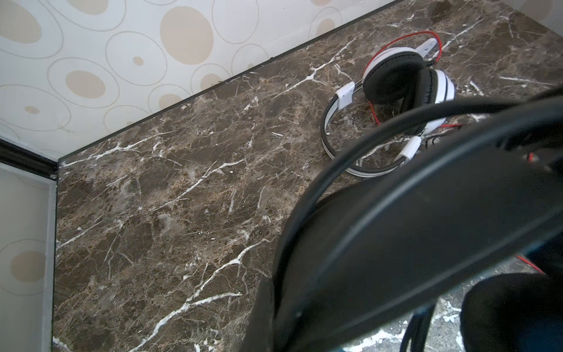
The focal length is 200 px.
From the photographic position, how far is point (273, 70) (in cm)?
48.0

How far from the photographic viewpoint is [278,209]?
13.84 inches

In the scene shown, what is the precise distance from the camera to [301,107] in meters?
0.429

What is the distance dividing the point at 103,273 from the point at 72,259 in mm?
76

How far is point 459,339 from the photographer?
258mm

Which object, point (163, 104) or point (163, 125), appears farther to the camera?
point (163, 104)

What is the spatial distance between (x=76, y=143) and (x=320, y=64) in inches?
24.00

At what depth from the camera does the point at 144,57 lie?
0.406 meters

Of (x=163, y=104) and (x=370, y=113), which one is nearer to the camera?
(x=370, y=113)

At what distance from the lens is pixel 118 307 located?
0.324 m

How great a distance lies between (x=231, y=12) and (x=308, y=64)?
0.194 metres

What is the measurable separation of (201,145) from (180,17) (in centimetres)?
23.1

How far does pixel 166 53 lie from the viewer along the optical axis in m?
0.418

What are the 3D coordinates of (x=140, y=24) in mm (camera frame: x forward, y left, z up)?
(364, 256, 260)

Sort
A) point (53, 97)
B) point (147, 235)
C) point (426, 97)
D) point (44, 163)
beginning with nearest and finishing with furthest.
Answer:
point (426, 97)
point (147, 235)
point (53, 97)
point (44, 163)

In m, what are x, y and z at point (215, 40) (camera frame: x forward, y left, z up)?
(0.442, 0.143, 0.281)

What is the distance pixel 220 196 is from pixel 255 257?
12.5 centimetres

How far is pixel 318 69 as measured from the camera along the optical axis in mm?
464

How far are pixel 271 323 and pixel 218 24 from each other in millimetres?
512

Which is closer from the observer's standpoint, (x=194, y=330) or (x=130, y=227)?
(x=194, y=330)

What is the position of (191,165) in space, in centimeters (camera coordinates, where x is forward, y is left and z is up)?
(40.8, 18.1, 2.0)

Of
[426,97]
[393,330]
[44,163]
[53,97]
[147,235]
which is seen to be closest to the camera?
[393,330]

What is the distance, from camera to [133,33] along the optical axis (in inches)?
14.54
